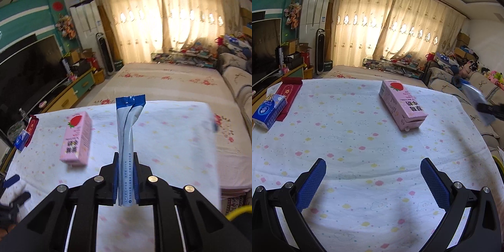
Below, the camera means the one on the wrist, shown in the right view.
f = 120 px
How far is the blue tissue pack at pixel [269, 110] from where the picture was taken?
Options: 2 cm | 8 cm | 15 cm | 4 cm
15 cm
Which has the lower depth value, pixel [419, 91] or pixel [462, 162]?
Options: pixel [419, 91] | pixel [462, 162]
pixel [462, 162]
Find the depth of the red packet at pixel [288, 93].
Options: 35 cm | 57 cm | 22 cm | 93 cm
22 cm
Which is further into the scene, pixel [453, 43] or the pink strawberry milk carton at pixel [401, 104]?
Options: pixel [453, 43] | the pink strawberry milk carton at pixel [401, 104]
pixel [453, 43]
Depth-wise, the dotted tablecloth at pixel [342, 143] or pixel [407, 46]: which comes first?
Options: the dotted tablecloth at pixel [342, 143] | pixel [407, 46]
the dotted tablecloth at pixel [342, 143]
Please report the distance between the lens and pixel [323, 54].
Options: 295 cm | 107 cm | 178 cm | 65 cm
178 cm
